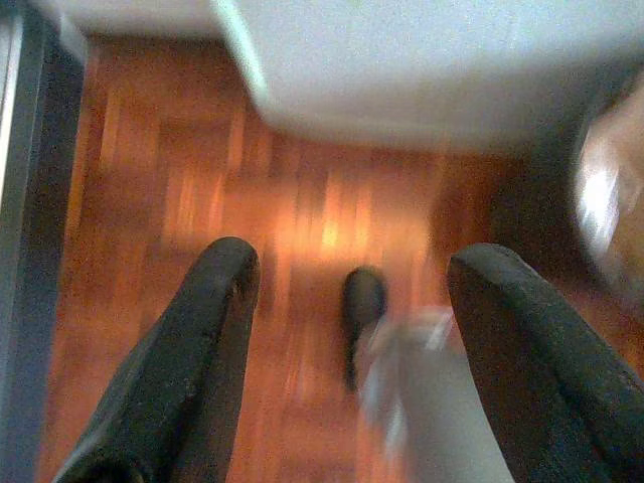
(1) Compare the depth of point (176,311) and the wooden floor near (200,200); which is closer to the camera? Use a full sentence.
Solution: Of the two, point (176,311) and the wooden floor near (200,200), the one nearest the camera is point (176,311).
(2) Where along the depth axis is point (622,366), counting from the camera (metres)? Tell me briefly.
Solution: Point (622,366) is at a depth of 0.061 metres.
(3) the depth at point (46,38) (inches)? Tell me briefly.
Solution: Looking through the camera, point (46,38) is about 24.6 inches away.
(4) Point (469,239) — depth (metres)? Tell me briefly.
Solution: Point (469,239) appears at a camera distance of 0.663 metres.
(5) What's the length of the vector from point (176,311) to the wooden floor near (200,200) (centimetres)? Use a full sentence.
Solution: The distance from point (176,311) to the wooden floor near (200,200) is 63.2 centimetres.
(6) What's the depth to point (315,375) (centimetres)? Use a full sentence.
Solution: The estimated depth of point (315,375) from the camera is 64.6 centimetres.
